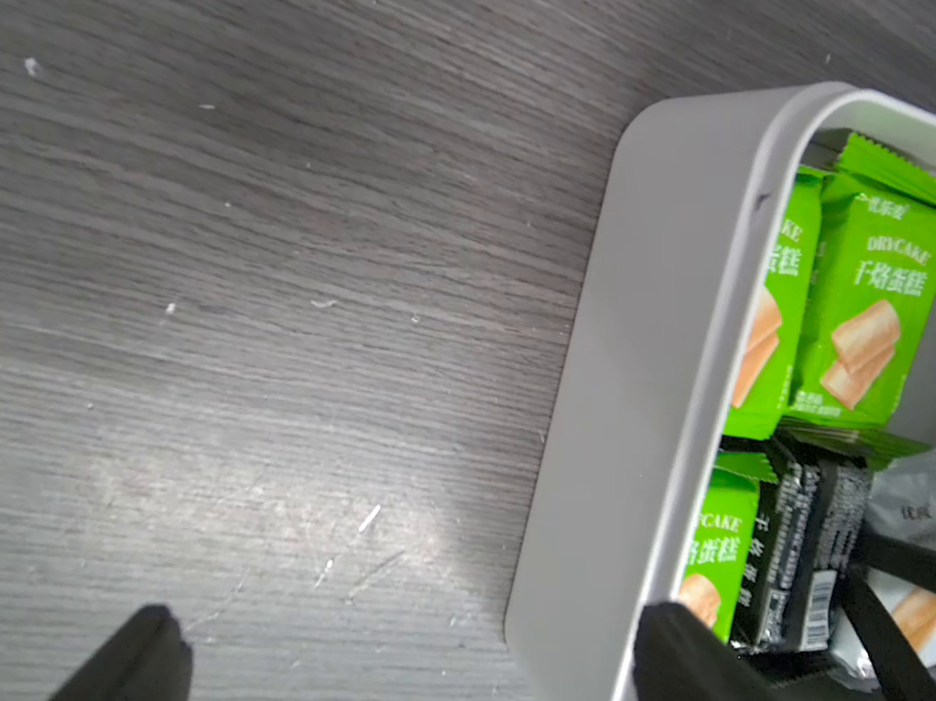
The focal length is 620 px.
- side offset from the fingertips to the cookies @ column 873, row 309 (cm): right 15
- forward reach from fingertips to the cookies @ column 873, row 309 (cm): 10
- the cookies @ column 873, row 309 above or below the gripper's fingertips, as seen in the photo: above
